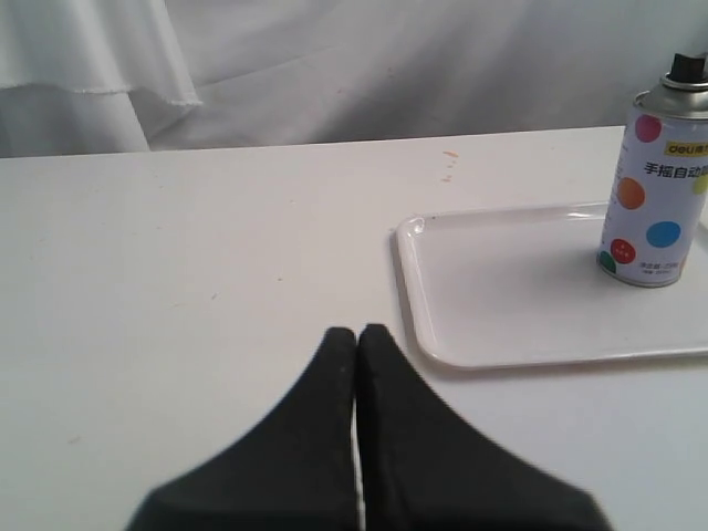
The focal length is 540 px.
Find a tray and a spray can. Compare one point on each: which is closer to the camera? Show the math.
Tray: at (498, 288), depth ≈ 42.9 cm
Spray can: at (655, 188), depth ≈ 38.1 cm
Comparison: 38.1 < 42.9
Answer: spray can
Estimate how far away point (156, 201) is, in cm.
59.2
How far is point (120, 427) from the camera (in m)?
0.340
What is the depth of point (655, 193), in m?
0.382
